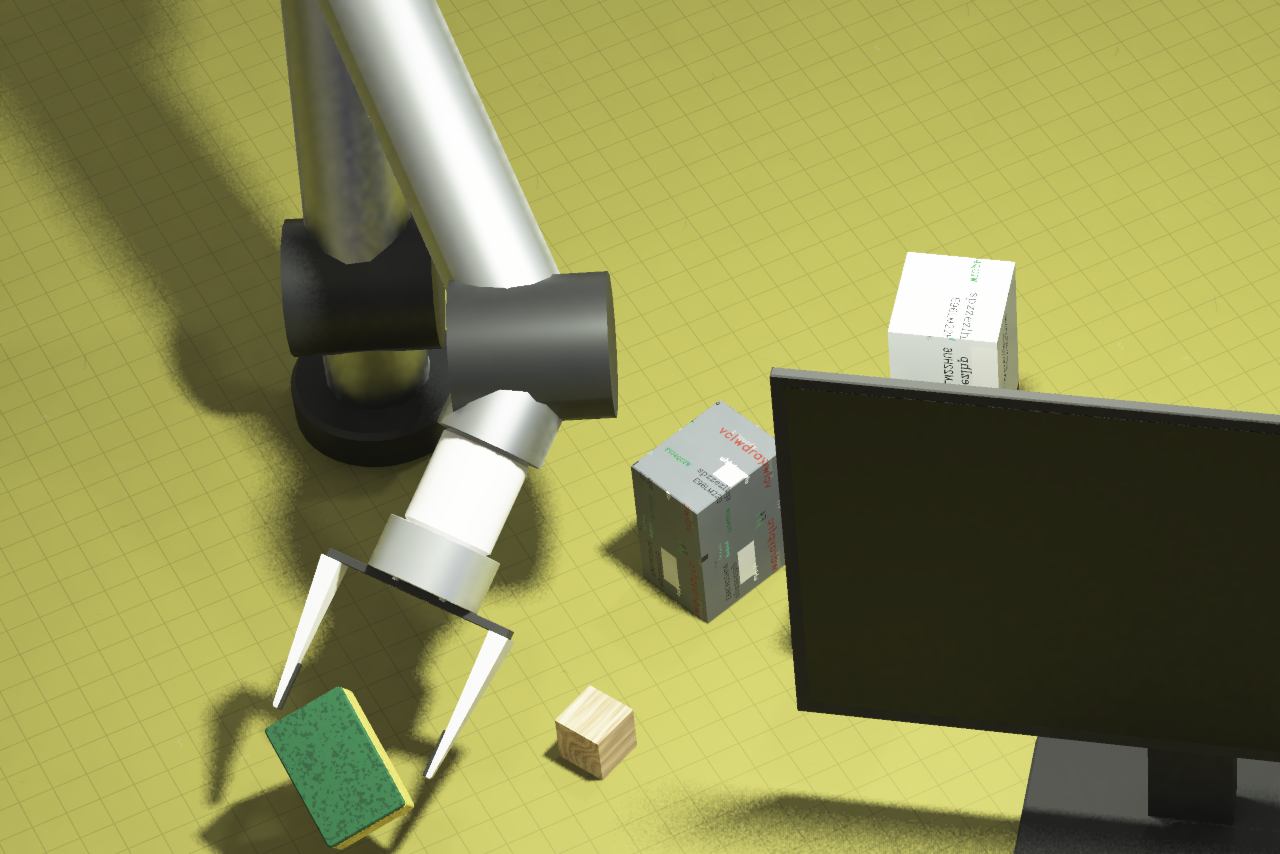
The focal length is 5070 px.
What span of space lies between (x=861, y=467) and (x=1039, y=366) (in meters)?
0.533

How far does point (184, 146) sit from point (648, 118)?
1.159 ft

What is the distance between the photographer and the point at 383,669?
11.384 feet

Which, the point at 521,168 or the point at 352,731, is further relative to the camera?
the point at 521,168

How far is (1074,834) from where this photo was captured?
331.3 cm

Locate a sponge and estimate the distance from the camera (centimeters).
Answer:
(339, 768), 329.6 centimeters

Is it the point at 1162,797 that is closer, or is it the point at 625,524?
the point at 1162,797

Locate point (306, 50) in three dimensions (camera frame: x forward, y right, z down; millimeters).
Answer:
(3450, -227, -256)

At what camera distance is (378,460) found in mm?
3590

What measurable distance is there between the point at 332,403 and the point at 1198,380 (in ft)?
2.019

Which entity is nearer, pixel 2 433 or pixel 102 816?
pixel 102 816

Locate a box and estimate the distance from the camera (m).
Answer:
(710, 511), 3.404 m

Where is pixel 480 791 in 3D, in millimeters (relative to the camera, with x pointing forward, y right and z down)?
(3389, -107, 244)

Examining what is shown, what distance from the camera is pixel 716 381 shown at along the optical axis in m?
3.633

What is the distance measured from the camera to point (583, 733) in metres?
3.368

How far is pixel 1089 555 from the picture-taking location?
3.129 metres

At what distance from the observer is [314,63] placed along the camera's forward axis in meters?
3.452

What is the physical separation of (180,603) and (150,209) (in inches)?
15.74

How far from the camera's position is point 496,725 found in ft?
11.246
